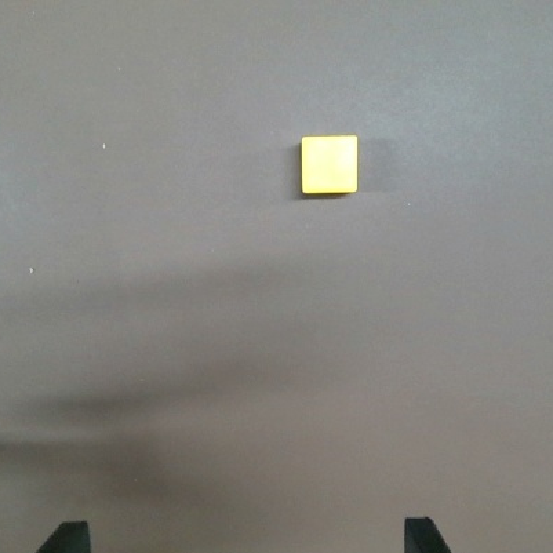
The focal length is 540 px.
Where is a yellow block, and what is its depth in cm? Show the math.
Pixel: (327, 155)
Opposite edges: (329, 135), (329, 193)
Size in the image = 193 - 135 = 58 px
Physical size ≈ 5.2 cm
Distance from the camera = focal length * physical size / size in the image = 540 * 5.2 / 58 = 48.4 cm
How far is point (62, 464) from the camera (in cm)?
63.1
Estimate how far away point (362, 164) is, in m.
0.529
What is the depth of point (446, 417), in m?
0.593
